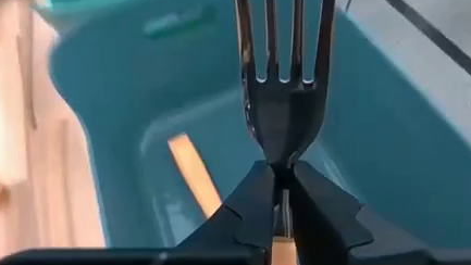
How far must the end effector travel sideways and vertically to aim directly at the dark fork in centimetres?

0.1 to the left, 2.4 up

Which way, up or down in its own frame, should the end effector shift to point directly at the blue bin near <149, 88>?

down

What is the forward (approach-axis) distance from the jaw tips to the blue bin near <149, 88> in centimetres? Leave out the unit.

18.6

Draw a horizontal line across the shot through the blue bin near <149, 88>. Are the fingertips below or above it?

below

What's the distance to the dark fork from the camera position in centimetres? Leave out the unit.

9.7

